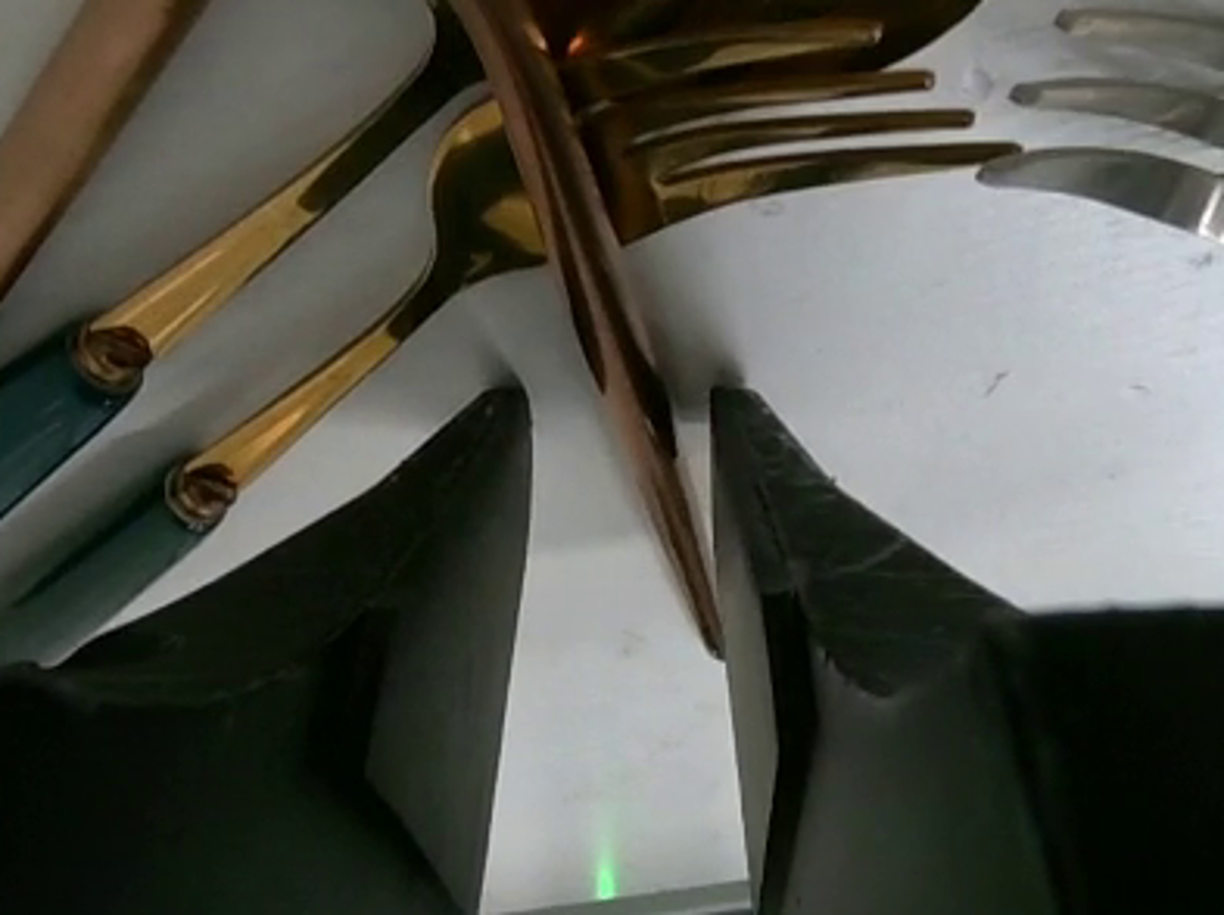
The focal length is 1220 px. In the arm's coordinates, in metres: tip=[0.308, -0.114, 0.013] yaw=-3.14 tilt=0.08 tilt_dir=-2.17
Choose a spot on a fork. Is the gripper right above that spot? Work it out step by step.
Fork: pixel (683, 169)
Where the gripper would land: (612, 411)
Gap right in the picture ≈ 0.008 m
Gap up in the picture ≈ 0.046 m
Picture right, in the arm's axes = (cos(yaw), sin(yaw)) = (cos(-3.14), sin(-3.14)) = (-1.000, -0.002)
Picture up, in the arm's axes = (-sin(yaw), cos(yaw)) = (0.002, -1.000)
Move = gap right × picture right + gap up × picture up = 0.008 × (-1.000, -0.002) + 0.046 × (0.002, -1.000) = (-0.008, -0.046) m
Target = tip + move = (0.308, -0.114) + (-0.008, -0.046) = (0.300, -0.160) m
Distance to move = √((-0.008)² + (-0.046)²) = 0.047 m
Lined up (within 0.02 m)? 0.047 ≥ 0.02, so no
